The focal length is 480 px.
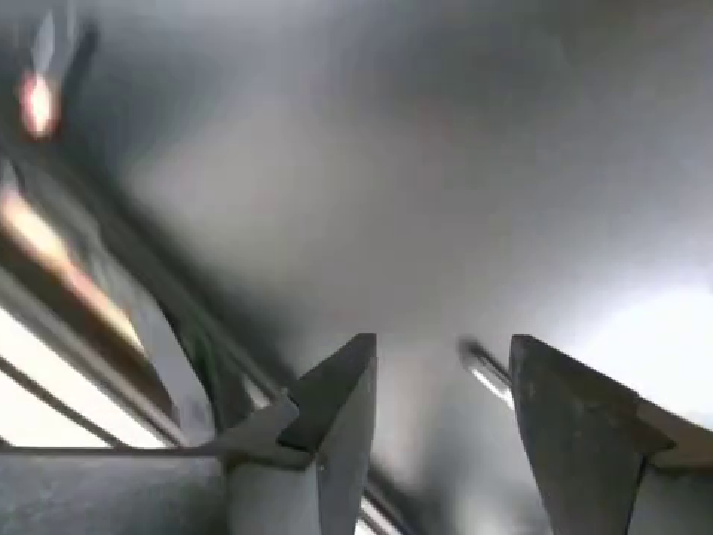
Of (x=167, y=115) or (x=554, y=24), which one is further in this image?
(x=167, y=115)

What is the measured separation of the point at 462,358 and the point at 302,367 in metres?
0.089

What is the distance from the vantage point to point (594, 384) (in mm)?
73

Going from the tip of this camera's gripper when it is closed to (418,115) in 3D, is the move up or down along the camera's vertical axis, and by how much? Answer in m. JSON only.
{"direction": "up", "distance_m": 0.080}

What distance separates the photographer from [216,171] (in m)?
0.212

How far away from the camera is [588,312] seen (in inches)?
8.95

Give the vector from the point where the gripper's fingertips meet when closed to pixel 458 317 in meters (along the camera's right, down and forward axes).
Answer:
(0.032, 0.005, 0.131)

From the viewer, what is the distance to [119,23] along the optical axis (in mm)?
184

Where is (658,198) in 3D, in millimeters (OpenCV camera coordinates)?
(128, -29, 193)

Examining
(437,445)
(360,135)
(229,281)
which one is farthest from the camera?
(437,445)

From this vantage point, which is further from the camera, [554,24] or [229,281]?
[229,281]

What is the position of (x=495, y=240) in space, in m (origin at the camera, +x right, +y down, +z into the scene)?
(0.063, -0.012, 0.213)

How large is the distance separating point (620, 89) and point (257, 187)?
0.151 meters

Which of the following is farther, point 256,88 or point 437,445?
point 437,445

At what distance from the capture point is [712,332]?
0.225 meters

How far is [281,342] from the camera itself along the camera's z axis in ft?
0.860

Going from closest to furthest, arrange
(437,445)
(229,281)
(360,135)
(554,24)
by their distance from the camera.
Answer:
(554,24)
(360,135)
(229,281)
(437,445)

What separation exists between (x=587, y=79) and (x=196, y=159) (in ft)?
0.524

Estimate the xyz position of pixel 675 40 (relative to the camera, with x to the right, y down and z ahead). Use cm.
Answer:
(11.3, -8.0, 16.1)

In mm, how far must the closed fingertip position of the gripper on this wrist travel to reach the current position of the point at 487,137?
114

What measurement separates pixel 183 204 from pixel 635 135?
193mm

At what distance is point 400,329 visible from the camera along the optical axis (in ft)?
0.812

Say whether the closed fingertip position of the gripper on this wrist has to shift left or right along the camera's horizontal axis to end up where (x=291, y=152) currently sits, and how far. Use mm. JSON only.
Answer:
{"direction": "left", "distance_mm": 46}

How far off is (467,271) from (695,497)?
0.599 feet

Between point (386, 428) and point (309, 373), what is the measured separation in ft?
0.731

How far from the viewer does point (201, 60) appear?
188 millimetres

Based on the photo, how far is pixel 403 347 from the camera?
0.253 meters
